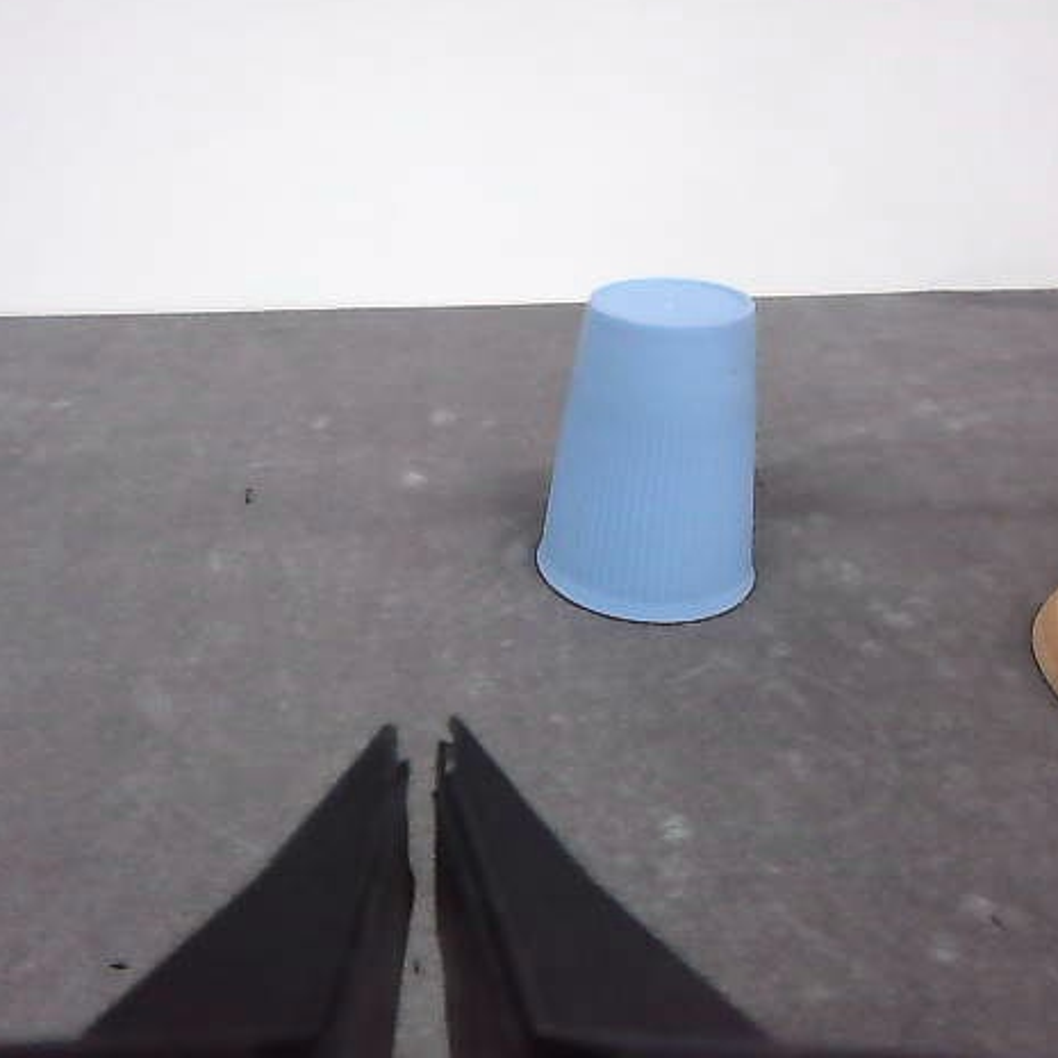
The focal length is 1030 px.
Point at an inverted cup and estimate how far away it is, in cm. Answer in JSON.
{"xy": [651, 451], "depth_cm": 35.8}
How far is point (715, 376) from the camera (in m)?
0.349
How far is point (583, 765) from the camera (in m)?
0.315
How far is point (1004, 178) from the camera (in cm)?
69.9
